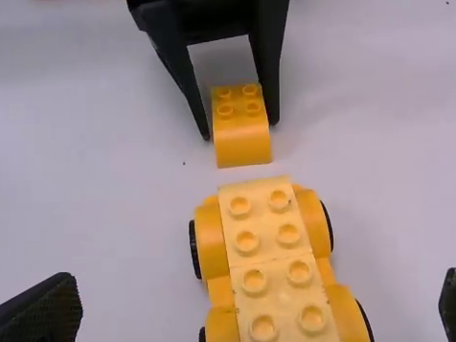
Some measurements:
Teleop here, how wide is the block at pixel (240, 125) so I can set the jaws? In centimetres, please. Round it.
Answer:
roughly 3 centimetres
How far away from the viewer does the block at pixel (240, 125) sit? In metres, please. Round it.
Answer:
roughly 0.21 metres
